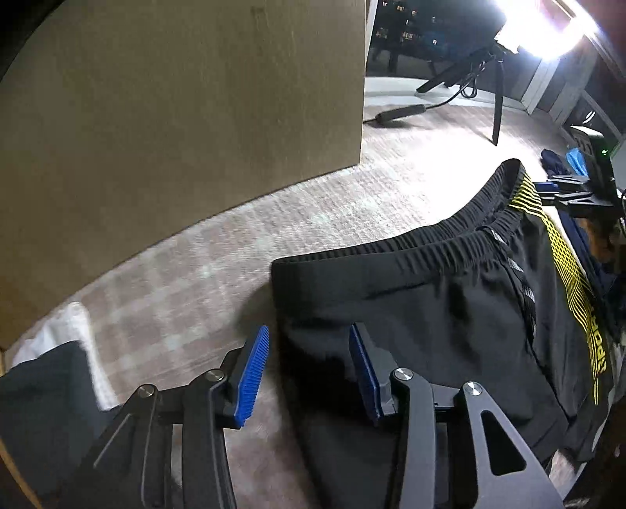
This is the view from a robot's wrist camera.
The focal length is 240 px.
**Which object has the greater depth, point 515,264 or point 130,188?**
The more distant is point 515,264.

**Tell me the distance between point 120,321 and point 130,188.**
About 4.0 in apart.

**Where along the depth axis is point 276,180, counting from the camera?**
Estimated at 7.6 in.

**How far is point 120,321 from me, looking through this camera?**
I'd say 5.6 in.

